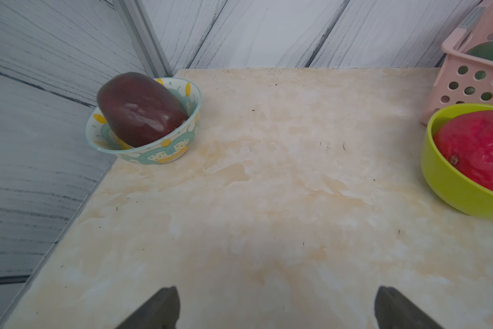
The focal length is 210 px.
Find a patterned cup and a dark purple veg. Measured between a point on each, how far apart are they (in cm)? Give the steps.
Patterned cup: at (163, 150), depth ≈ 21.0 cm
Dark purple veg: at (142, 111), depth ≈ 20.4 cm
Difference in the image plane ≈ 3.9 cm
Depth difference = 21.0 - 20.4 = 0.6 cm
Straight-line distance = √(difference in the image plane² + depth difference²) = √(3.9² + 0.6²) = 3.9 cm
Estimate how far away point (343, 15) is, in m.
0.33
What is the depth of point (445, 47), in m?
0.21
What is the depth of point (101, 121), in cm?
22.2
